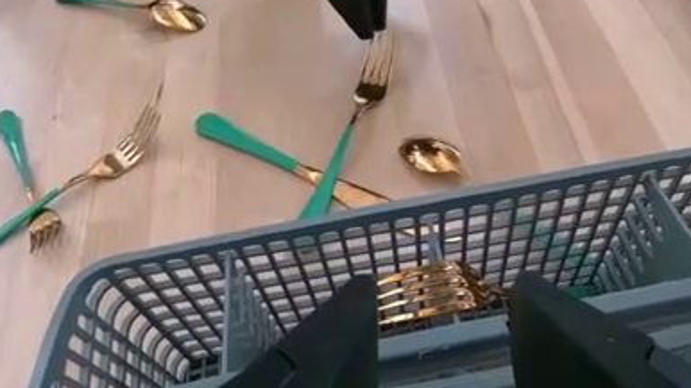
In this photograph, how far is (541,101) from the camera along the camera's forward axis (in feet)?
1.469

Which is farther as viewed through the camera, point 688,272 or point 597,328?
point 688,272

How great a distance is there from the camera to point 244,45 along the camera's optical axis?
0.529 metres

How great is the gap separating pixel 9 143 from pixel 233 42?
0.200m

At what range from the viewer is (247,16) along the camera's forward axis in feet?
1.814

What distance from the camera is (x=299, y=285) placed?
0.286 meters

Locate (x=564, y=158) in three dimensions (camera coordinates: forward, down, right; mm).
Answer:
(414, -26, 159)

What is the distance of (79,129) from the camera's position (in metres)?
0.490

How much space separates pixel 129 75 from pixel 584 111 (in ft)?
1.250

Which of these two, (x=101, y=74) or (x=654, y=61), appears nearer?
(x=654, y=61)

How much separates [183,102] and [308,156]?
12.6 cm

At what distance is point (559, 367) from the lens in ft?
0.261

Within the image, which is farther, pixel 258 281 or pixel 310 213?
pixel 310 213

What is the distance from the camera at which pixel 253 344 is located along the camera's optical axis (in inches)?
9.95

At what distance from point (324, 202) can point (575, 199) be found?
19.2 centimetres

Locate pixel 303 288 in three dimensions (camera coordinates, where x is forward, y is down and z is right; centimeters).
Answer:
(28.2, 4.6, -2.0)

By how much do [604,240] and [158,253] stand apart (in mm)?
207

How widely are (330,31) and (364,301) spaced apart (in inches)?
18.31

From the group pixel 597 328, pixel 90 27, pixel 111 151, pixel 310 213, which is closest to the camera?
pixel 597 328

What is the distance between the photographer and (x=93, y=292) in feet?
0.827

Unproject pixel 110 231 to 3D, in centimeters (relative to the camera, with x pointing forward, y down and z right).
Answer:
(42.6, 2.7, -16.6)

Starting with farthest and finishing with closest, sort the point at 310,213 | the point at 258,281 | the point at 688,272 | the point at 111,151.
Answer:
the point at 111,151, the point at 310,213, the point at 258,281, the point at 688,272

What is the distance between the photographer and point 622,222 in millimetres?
267
